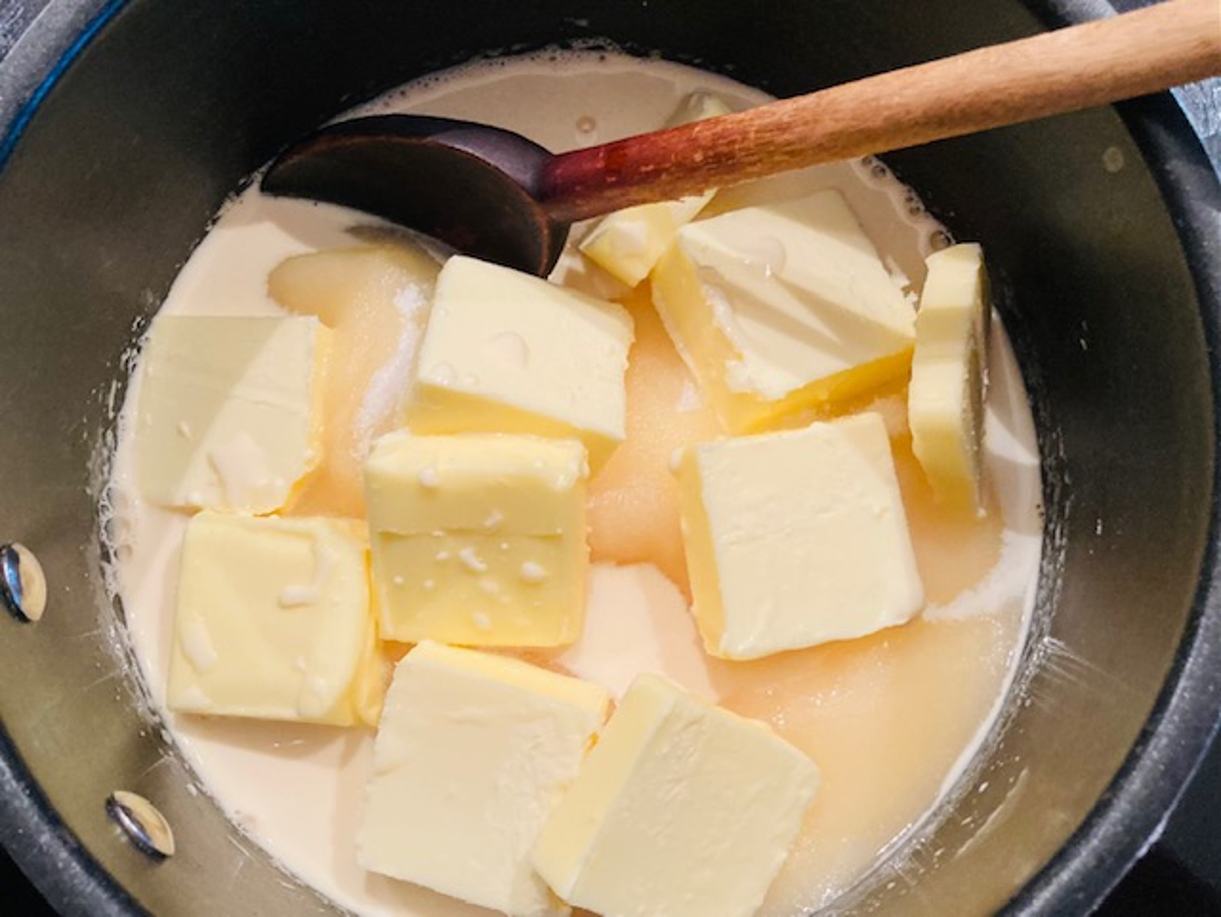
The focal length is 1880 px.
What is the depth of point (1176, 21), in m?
0.276
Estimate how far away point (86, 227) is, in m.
0.329
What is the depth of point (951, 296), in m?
0.326
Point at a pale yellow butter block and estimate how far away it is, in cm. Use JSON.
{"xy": [952, 374], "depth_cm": 32.3}
